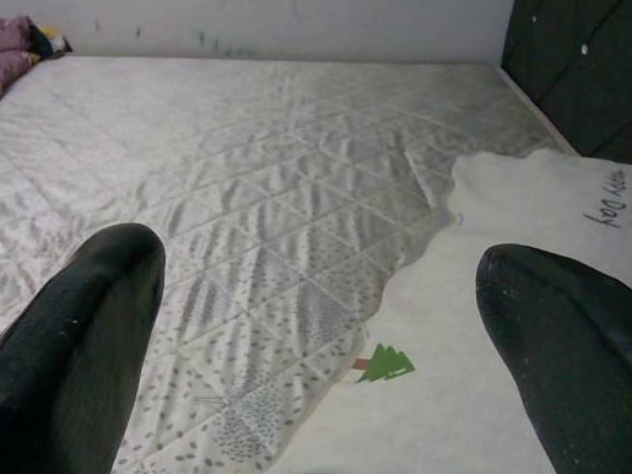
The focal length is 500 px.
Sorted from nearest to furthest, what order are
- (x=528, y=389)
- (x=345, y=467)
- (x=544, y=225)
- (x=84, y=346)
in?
(x=84, y=346) → (x=528, y=389) → (x=345, y=467) → (x=544, y=225)

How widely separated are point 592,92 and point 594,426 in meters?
1.037

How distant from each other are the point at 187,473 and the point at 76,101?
38.96 inches

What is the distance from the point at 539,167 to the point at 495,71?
2.719 feet

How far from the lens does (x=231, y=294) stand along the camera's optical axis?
0.646m

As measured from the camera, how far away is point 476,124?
1.101 m

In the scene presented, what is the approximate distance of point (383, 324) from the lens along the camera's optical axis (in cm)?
46.3

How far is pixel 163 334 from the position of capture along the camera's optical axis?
58.7 centimetres

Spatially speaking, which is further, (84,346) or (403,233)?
(403,233)

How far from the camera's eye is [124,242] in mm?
91

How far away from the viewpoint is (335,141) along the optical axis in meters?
1.012

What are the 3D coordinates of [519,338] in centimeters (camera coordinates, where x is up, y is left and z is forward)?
(-1.8, -3.6, 9.0)

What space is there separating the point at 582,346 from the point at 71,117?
1.199 metres

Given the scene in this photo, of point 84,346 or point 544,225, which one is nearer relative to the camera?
point 84,346

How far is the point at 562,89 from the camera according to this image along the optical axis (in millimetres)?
1056

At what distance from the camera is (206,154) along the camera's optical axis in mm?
954

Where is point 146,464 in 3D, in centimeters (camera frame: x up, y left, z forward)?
(-21.1, 15.7, 46.1)

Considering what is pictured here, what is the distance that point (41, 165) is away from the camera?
907mm

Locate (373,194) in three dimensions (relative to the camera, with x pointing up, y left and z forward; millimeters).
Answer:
(72, -97, 858)

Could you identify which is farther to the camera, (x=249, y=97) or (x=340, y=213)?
(x=249, y=97)

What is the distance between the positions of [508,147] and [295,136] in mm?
427

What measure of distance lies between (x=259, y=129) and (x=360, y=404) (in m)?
0.759

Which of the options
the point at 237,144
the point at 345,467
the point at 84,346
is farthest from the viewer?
the point at 237,144
